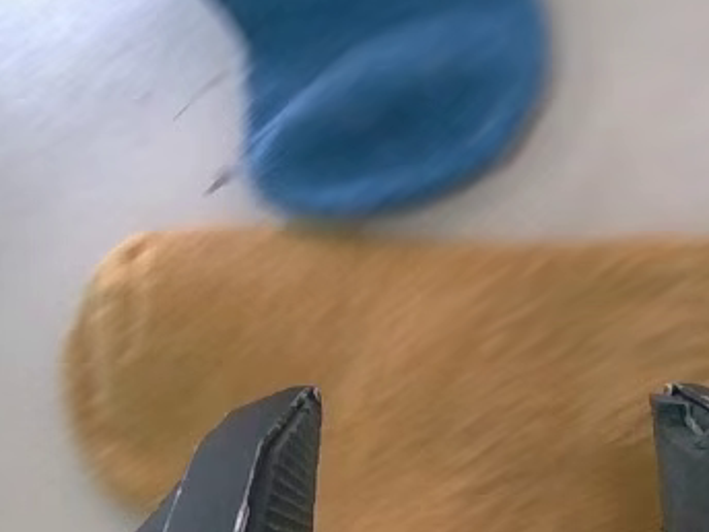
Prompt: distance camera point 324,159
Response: The range from the camera to point 324,159 is 18.9 centimetres.

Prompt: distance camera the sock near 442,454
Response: The range from the camera to the sock near 442,454 is 13.5 centimetres.

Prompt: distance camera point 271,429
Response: The range from the camera to point 271,429 is 8.1 centimetres.

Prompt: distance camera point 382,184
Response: The range from the camera to point 382,184 is 17.9 centimetres.

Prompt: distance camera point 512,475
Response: The range from the camera to point 512,475 is 12.8 centimetres.

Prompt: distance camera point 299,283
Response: The range from the camera to point 299,283 is 17.0 centimetres.

